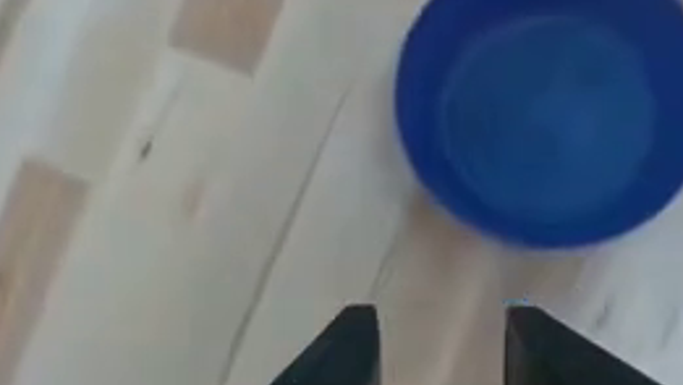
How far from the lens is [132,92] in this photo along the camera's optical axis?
0.397m

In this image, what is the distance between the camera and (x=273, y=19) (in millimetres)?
390

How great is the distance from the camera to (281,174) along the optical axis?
14.94 inches

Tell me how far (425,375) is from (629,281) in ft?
0.305

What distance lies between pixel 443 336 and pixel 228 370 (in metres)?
0.094

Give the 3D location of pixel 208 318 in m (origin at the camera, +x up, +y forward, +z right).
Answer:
(-0.055, 0.376, -0.058)

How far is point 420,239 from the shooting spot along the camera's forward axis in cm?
36.5

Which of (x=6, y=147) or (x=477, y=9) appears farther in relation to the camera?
(x=6, y=147)

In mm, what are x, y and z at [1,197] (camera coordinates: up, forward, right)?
(-2, 400, -159)

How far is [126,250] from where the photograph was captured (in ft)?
1.268

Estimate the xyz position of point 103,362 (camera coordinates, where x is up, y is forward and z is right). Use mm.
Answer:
(-76, 381, -106)

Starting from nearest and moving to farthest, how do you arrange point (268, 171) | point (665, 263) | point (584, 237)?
1. point (584, 237)
2. point (665, 263)
3. point (268, 171)

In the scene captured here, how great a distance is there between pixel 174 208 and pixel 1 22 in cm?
12.9

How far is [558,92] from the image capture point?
1.185 ft

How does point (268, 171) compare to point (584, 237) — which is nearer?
point (584, 237)

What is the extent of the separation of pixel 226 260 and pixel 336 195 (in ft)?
0.186

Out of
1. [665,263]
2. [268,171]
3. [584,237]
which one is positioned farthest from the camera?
[268,171]

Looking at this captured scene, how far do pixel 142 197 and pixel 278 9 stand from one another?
106 millimetres

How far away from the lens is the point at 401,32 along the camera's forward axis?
379 mm

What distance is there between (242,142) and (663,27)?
0.604ft

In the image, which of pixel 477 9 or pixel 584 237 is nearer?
pixel 584 237

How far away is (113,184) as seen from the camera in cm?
39.2

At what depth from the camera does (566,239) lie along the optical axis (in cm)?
31.8
